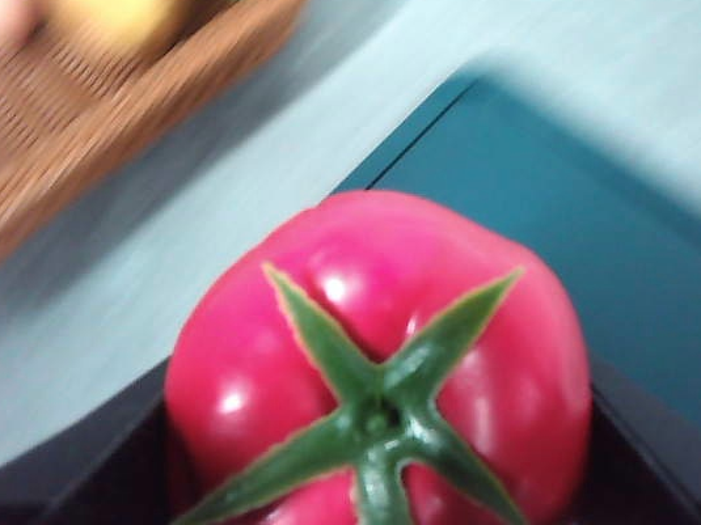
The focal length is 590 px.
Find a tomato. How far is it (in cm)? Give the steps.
Position in the image: (384, 262)
Endpoints: (172, 358), (586, 358)
Apparent size = 586 - 172 = 414 px
Real size: about 6.2 cm
Distance from the camera = focal length * real size / apparent size = 590 * 6.2 / 414 = 8.8 cm
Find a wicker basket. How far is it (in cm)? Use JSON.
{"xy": [41, 122], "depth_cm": 31.5}
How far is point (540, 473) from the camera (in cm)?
7.7
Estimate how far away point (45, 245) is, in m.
0.292
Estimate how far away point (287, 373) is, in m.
0.077
